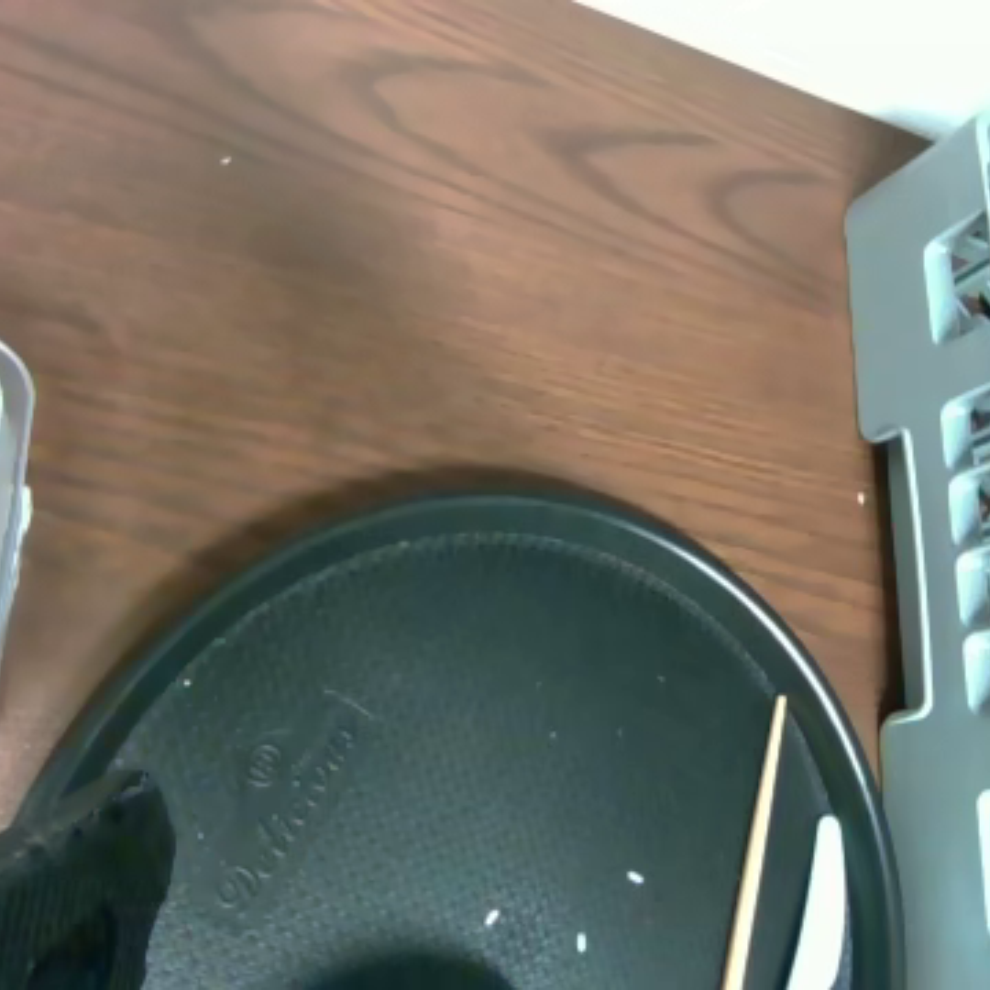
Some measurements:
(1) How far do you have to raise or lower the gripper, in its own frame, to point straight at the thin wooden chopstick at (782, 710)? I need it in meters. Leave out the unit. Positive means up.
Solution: -0.207
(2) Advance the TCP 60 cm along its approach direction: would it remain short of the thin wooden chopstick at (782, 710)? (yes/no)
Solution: no
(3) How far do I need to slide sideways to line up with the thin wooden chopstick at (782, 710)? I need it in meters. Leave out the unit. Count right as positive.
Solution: 0.089
